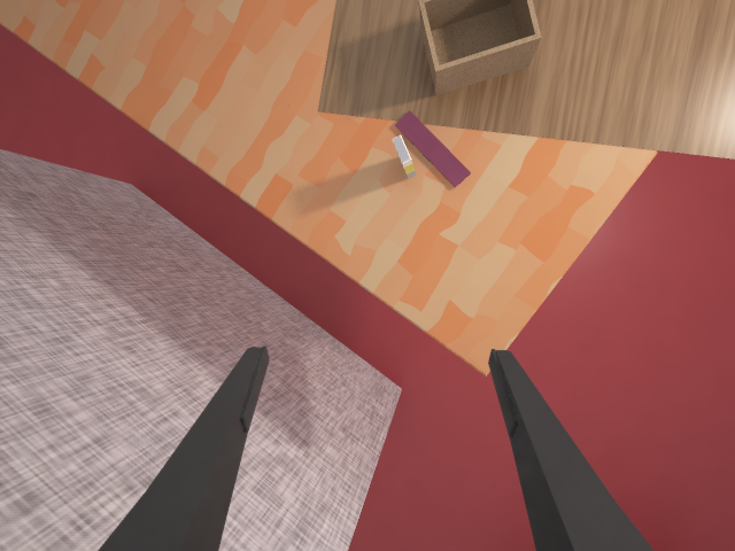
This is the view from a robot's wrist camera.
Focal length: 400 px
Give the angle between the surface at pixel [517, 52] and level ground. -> 90 degrees
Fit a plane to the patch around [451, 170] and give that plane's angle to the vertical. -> 89 degrees
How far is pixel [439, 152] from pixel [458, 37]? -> 10.5 centimetres
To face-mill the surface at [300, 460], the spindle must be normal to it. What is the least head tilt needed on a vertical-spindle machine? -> 90 degrees
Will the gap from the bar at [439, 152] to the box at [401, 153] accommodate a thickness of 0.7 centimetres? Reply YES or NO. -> YES
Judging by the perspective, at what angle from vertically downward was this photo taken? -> 11 degrees
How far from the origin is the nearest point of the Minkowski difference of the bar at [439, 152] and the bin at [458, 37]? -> 2.7 centimetres
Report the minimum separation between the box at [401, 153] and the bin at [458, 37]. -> 6.0 centimetres
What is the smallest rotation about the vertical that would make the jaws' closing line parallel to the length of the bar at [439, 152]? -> 47 degrees
